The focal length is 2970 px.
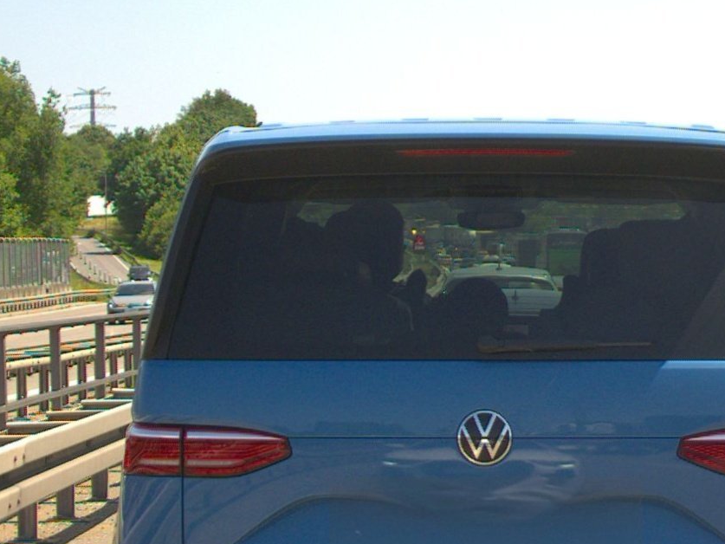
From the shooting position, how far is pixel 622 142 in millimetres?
7291

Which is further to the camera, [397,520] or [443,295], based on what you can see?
[443,295]

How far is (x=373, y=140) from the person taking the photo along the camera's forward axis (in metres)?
7.69

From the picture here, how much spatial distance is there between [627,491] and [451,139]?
1060 mm

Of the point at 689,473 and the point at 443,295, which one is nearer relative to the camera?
the point at 689,473

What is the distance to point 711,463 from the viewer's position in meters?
6.98

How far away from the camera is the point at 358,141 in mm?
7872

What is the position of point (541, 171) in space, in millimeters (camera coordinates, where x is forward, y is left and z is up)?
(7037, -426, 239)

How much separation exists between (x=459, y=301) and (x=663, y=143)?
28.2 inches

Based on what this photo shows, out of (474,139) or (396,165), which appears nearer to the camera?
(396,165)

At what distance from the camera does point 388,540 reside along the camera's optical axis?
6.91 metres

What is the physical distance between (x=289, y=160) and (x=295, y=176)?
9 cm

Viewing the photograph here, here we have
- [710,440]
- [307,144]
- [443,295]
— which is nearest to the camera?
[710,440]

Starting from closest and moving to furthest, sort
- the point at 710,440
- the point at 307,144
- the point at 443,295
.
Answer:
1. the point at 710,440
2. the point at 307,144
3. the point at 443,295

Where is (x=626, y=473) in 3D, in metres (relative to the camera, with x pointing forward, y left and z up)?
(7.02, -0.63, -0.47)

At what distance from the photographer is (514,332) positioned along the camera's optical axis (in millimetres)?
7528

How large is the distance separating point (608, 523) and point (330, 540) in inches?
26.3

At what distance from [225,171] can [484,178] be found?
2.06 feet

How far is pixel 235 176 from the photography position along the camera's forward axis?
7216mm

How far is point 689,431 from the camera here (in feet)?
23.0

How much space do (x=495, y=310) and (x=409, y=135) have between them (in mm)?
550

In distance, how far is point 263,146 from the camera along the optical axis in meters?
7.78

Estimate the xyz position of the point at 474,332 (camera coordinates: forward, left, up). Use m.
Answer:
(7.47, -0.28, -0.15)
